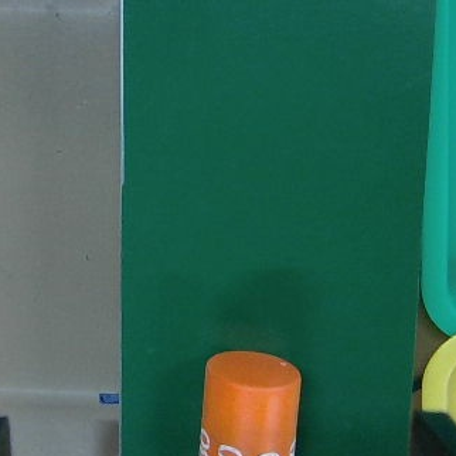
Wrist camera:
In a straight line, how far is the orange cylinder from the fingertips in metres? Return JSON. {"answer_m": 0.137}
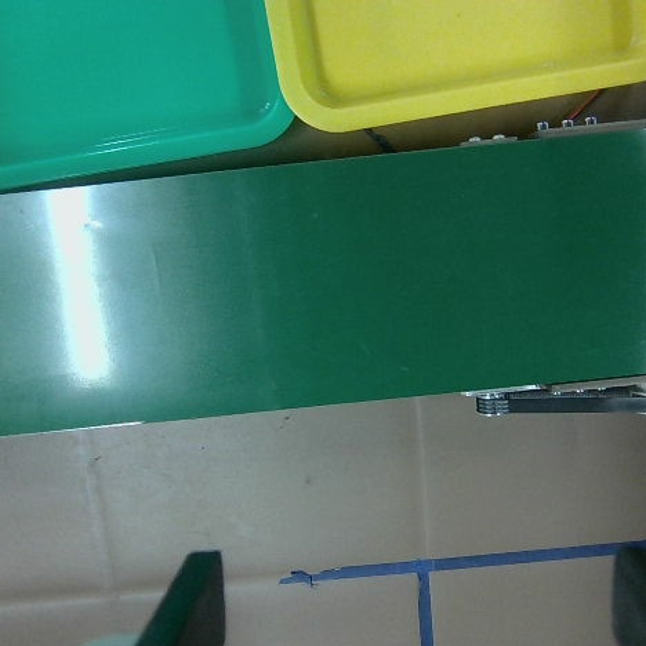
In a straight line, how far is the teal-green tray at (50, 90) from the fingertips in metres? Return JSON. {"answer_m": 0.415}
